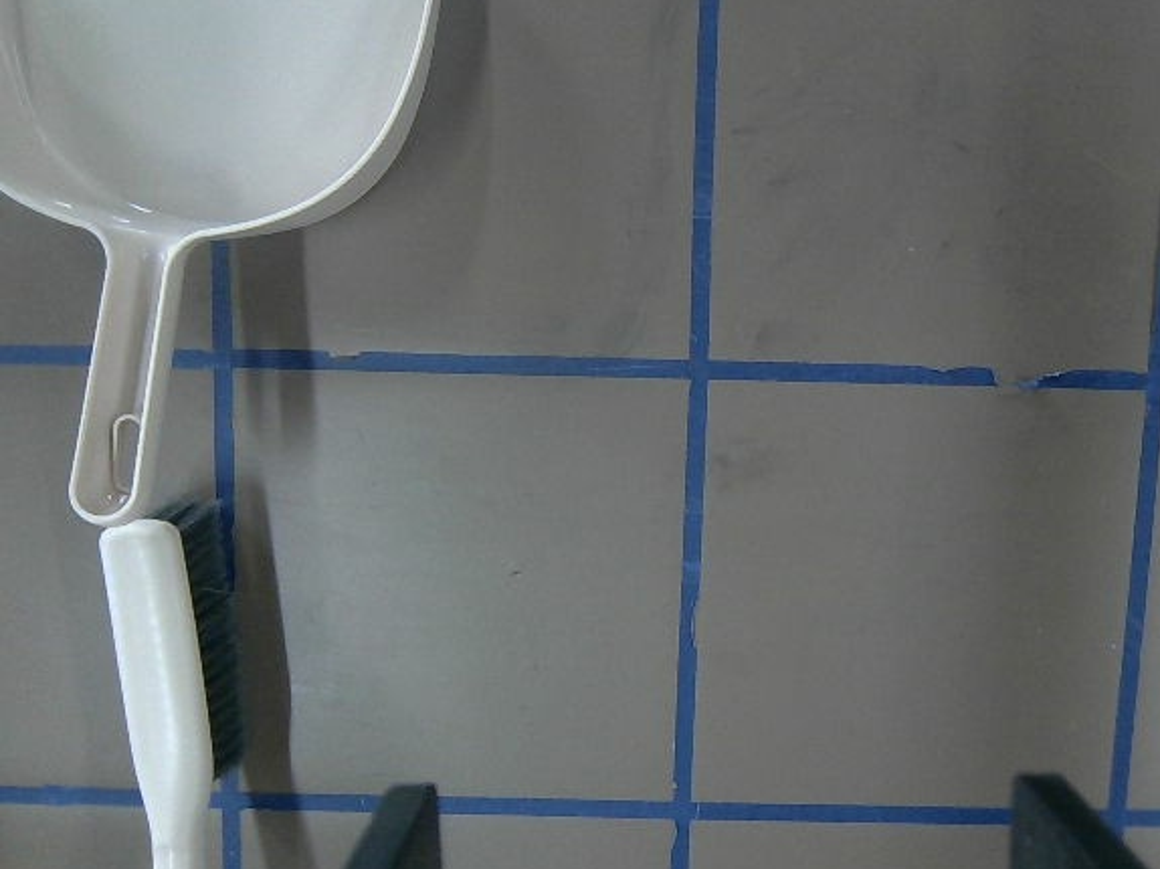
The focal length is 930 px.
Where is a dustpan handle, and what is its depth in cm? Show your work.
Position in the image: (110, 490)
Opposite edges: (102, 523), (148, 238)
Size in pixels = sqrt((148 - 102)**2 + (523 - 238)**2) = 289 px
Actual size ~ 13.3 cm
Depth = focal length * actual size / size in pixels = 930 * 13.3 / 289 = 42.8 cm
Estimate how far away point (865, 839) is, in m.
0.509
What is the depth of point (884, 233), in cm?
47.3
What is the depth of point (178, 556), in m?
0.439
